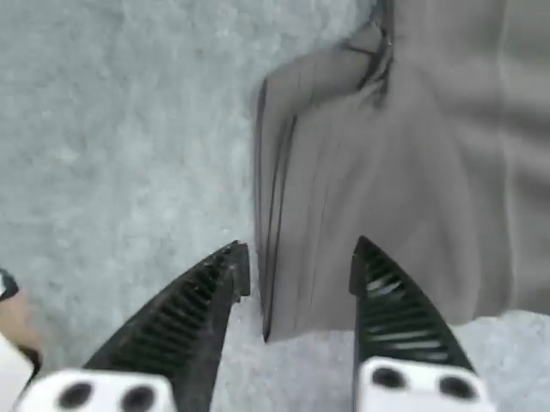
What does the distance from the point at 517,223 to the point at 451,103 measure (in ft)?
0.23

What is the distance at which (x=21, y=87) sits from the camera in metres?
0.14

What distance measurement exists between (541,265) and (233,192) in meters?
0.16

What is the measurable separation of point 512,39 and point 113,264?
0.19 m

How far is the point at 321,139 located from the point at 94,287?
125mm

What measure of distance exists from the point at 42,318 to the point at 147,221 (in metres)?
0.08

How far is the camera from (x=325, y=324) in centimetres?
20.1

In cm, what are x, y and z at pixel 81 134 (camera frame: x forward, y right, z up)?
(15.2, -7.3, 2.6)

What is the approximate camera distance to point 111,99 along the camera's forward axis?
0.15m

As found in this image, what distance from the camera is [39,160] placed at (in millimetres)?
155

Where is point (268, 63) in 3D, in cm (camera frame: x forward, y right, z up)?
(14.5, -0.1, 5.1)

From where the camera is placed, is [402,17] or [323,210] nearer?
[402,17]

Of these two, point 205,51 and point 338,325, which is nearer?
point 205,51

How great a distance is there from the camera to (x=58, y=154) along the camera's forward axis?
0.15m

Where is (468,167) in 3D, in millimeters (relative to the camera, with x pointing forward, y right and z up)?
(168, 85, 14)

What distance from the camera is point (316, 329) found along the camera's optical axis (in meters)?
0.20

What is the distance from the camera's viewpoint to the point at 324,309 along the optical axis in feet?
0.65

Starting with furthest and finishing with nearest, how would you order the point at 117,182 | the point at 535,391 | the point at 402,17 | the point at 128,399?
the point at 535,391 > the point at 117,182 > the point at 402,17 > the point at 128,399

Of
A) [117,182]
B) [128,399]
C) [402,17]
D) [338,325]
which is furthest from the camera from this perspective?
[338,325]

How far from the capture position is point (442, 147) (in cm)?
16.3

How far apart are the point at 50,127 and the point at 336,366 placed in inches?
7.13

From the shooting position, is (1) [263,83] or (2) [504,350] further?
(2) [504,350]

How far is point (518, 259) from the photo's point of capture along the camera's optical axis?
0.19 meters
